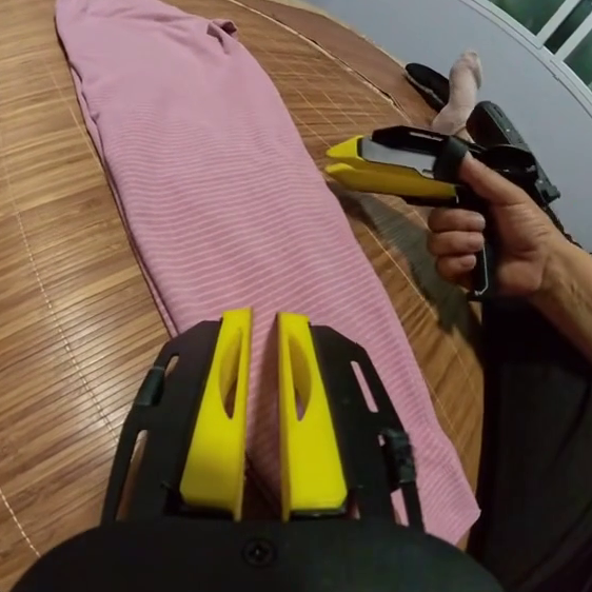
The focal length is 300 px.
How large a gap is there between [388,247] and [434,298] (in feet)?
0.309

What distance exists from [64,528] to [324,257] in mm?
315

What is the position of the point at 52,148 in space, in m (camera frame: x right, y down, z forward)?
(-0.250, -0.166, 0.227)

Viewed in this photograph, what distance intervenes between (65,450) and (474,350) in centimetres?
47.8

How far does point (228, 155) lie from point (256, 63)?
0.276 metres

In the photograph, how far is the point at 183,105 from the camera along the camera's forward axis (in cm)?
31.7

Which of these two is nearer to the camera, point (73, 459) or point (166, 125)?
point (73, 459)

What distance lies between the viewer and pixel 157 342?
0.199 meters

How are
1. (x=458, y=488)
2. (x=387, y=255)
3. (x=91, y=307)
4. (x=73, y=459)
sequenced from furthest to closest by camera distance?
(x=387, y=255)
(x=458, y=488)
(x=91, y=307)
(x=73, y=459)

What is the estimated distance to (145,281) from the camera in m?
0.217

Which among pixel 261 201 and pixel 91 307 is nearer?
pixel 91 307

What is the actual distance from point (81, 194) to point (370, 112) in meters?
0.643

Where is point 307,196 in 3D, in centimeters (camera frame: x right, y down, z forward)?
(1.4, -11.2, 32.8)

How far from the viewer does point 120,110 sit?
0.892 ft

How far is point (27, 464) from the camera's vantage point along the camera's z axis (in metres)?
0.117

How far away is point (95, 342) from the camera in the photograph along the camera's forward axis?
17.7 cm

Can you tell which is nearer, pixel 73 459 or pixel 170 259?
pixel 73 459

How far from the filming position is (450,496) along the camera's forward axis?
0.242 m

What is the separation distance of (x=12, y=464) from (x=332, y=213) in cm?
37.2

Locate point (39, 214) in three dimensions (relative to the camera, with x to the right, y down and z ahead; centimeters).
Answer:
(-21.8, -7.7, 19.3)

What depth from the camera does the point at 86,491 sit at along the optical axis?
0.426 feet

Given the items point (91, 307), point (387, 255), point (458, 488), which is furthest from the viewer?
point (387, 255)

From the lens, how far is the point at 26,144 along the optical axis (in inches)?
8.38
